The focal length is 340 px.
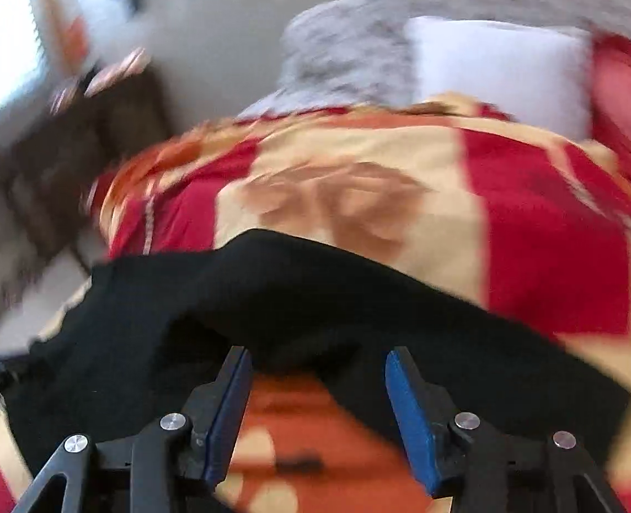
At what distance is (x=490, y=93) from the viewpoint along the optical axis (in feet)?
1.762

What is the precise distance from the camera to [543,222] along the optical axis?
0.204 meters

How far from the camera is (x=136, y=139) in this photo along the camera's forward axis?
1.690 m

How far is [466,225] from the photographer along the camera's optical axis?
22.5 cm

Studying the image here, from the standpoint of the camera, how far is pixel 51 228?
1.747 metres

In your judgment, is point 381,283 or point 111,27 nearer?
point 381,283

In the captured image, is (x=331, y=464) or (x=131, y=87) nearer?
(x=331, y=464)

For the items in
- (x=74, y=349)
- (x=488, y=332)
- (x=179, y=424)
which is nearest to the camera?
(x=179, y=424)

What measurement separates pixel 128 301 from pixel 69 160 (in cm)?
194.1

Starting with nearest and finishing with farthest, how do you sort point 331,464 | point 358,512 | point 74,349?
point 358,512, point 331,464, point 74,349

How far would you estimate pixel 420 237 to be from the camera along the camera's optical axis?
0.785 feet

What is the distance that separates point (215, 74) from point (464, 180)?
4.633 ft

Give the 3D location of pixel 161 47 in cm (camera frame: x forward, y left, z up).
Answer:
(136.0, 77.0, 106.3)

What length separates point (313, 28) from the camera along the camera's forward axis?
0.791m

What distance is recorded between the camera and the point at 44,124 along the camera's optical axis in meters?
1.046

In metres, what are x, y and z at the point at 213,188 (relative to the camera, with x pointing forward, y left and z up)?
(0.369, 0.115, 0.078)

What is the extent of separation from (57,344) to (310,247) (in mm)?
301

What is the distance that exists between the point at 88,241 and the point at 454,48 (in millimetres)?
2009

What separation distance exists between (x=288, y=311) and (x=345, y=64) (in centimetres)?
78.0

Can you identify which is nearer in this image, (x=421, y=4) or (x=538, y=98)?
(x=538, y=98)

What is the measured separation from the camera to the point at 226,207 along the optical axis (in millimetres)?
338

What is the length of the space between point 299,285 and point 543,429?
0.613 feet

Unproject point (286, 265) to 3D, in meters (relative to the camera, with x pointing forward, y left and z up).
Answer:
(0.233, 0.020, -0.006)
